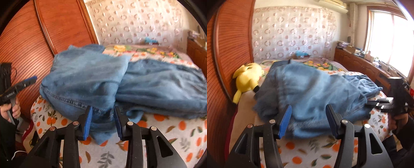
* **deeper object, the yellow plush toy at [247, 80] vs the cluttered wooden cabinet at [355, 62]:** The cluttered wooden cabinet.
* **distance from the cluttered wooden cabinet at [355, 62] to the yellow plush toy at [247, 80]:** 1.9 metres.
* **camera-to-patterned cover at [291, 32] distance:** 1.5 metres.
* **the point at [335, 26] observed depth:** 1.6 metres.
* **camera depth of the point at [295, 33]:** 1.6 metres.
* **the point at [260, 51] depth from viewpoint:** 1.6 metres.
